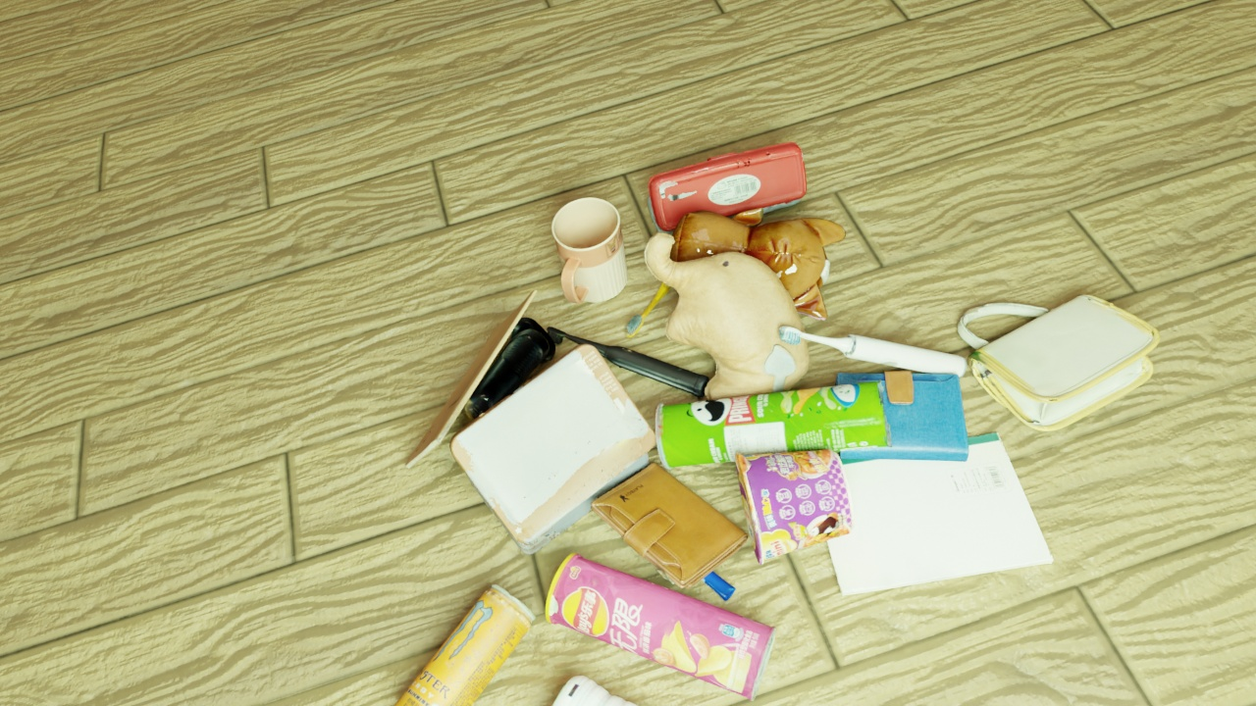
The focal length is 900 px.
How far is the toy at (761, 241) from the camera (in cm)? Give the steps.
Edge pixels: (673, 235), (827, 270)
Actual span across the view ≈ 18.8 cm
Span in pixels = √((827 − 673)² + (270 − 235)²) = 158 px
Depth = focal length × actual span / span in pixels = 900 × 18.8 / 158 = 107.1 cm
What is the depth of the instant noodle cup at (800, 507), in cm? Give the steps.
Edge pixels: (738, 454), (763, 563)
Actual span across the view ≈ 11.1 cm
Span in pixels = √((763 − 738)² + (563 − 454)²) = 112 px
Depth = focal length × actual span / span in pixels = 900 × 11.1 / 112 = 89.2 cm
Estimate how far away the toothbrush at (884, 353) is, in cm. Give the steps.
Edge pixels: (778, 331), (966, 369)
Actual span across the view ≈ 20.7 cm
Span in pixels = √((966 − 778)² + (369 − 331)²) = 192 px
Depth = focal length × actual span / span in pixels = 900 × 20.7 / 192 = 97.0 cm
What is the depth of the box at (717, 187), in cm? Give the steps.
Edge pixels: (650, 202), (805, 171)
Actual span across the view ≈ 20.7 cm
Span in pixels = √((805 − 650)² + (202 − 171)²) = 158 px
Depth = focal length × actual span / span in pixels = 900 × 20.7 / 158 = 117.9 cm
